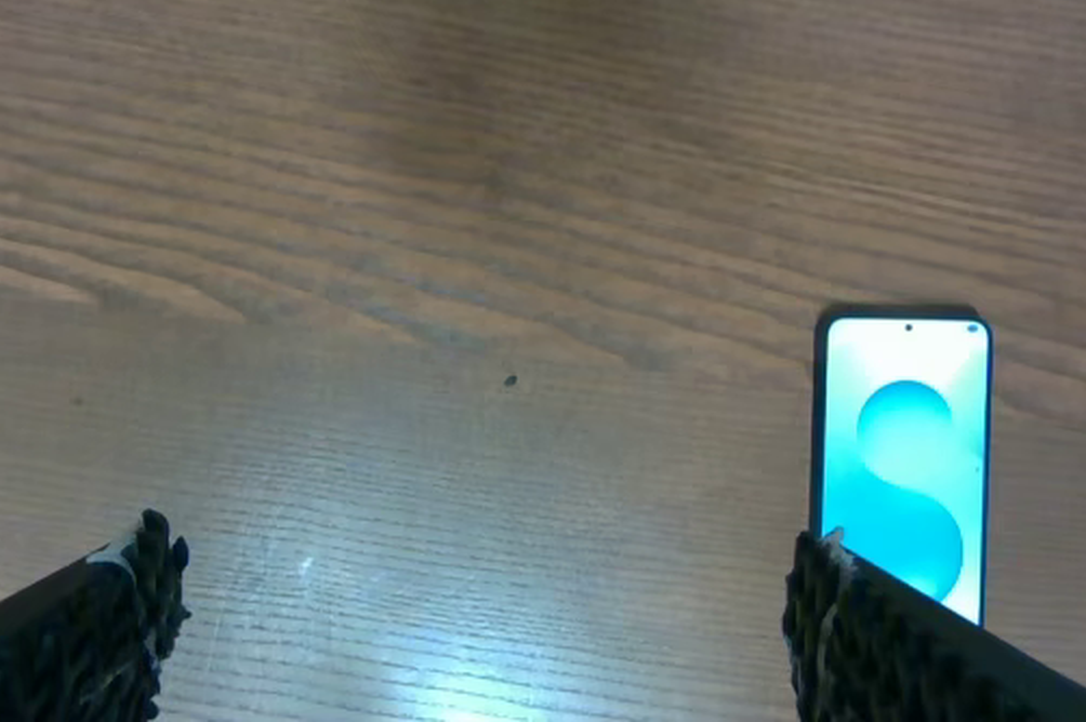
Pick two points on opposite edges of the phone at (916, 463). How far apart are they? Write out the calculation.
True size ≈ 7.6 cm
Opposite edges: (814, 461), (987, 466)
Apparent size = sqrt((987 - 814)^2 + (466 - 461)^2) = 173 px
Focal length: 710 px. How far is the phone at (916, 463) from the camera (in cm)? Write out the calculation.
Distance = focal length * true size / apparent size = 710 * 7.6 / 173 = 31.2 cm
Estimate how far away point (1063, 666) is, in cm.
31.3
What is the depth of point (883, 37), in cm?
30.6
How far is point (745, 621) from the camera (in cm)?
30.4
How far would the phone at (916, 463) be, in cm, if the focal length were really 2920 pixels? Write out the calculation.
Distance = focal length * true size / apparent size = 2920 * 7.6 / 173 = 128.3 cm
